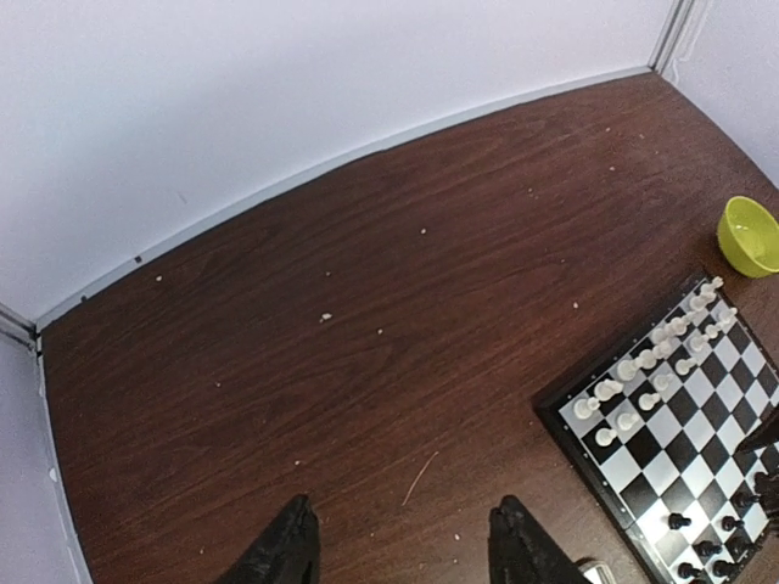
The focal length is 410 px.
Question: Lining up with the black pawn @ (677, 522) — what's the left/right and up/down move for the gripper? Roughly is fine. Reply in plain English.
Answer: To center the black pawn @ (677, 522) on the tool axis, the gripper moves 249mm to the right and 209mm down.

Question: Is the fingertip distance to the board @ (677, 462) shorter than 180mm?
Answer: no

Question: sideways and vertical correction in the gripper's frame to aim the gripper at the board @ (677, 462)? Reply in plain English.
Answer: The in-plane displacement from the gripper axis to the board @ (677, 462) amounts to 257mm to the right and 175mm down.

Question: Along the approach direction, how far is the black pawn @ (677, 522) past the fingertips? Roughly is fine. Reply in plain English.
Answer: Only counting the approach direction, the black pawn @ (677, 522) is forward of the fingertip plane by 111mm.

